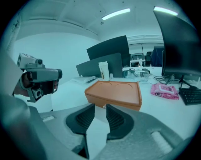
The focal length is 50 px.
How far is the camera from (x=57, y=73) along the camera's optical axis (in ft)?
0.29

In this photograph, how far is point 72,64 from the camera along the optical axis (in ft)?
4.96

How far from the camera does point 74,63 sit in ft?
5.13

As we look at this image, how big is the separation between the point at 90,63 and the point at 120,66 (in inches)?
15.38

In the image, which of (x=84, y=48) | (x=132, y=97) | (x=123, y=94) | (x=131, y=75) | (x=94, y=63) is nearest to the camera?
(x=132, y=97)

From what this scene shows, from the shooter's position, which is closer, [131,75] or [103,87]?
[103,87]

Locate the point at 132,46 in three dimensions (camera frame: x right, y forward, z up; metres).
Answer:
(2.061, 2.372, 2.242)

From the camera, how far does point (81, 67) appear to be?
2.516 feet

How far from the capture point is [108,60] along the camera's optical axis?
47.7cm

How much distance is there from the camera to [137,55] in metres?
2.43

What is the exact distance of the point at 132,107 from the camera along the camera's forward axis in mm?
121

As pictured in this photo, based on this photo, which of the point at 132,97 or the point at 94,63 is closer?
the point at 132,97

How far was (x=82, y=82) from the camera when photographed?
22.07 inches

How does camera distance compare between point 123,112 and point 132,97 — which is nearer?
point 123,112

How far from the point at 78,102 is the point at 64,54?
178.4cm

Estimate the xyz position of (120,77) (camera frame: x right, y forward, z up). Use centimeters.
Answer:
(20.8, 47.6, 3.5)

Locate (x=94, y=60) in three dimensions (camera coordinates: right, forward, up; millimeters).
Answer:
(-83, 568, 252)

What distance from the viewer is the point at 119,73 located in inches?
18.48

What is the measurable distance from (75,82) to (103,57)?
1.835ft

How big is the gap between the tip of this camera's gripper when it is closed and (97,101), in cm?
10.8

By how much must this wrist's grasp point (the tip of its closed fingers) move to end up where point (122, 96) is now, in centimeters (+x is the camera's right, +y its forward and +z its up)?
(8.7, 5.8, -0.8)

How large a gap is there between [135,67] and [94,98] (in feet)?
3.19

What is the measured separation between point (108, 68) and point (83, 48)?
6.791ft

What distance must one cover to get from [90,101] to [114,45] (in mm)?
649

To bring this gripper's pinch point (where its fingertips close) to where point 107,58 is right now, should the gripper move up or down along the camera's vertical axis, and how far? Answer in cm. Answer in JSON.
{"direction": "up", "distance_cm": 28.5}

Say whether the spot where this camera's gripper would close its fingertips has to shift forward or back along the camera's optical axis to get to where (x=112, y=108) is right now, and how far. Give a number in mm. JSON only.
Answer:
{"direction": "back", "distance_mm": 24}

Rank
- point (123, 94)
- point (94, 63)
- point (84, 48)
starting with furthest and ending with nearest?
1. point (84, 48)
2. point (94, 63)
3. point (123, 94)
